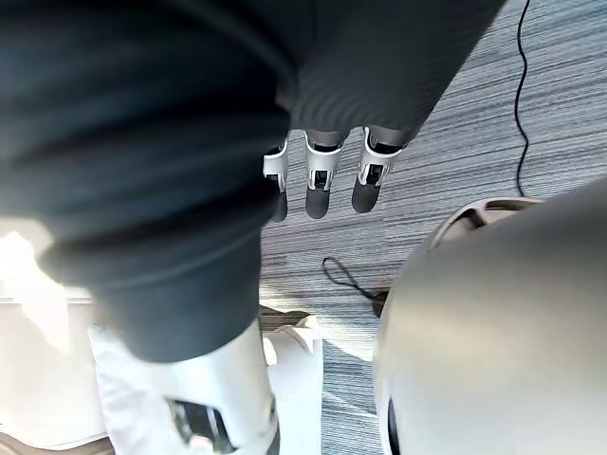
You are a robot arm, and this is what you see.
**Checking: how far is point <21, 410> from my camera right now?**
38.2cm

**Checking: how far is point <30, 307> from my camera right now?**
41.0cm

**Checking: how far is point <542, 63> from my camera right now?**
51.4cm

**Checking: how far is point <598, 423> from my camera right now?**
7.1cm

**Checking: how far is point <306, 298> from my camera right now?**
64.3cm

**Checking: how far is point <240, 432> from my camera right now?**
8.1cm

